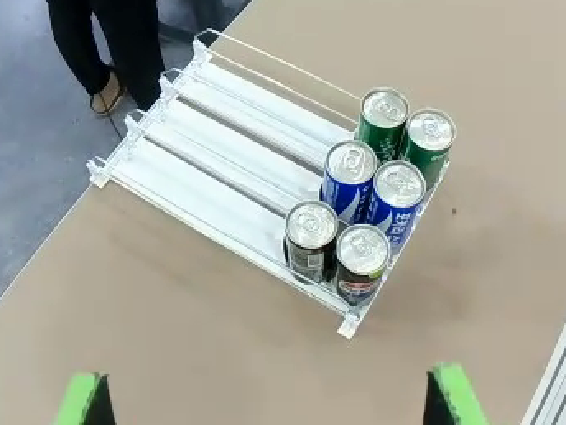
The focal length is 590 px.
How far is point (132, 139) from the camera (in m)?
0.76
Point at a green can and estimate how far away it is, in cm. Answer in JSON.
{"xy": [384, 109], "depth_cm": 60.7}
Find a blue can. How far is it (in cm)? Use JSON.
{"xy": [351, 170], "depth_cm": 57.7}
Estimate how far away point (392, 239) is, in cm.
63.4
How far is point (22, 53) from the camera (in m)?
2.01
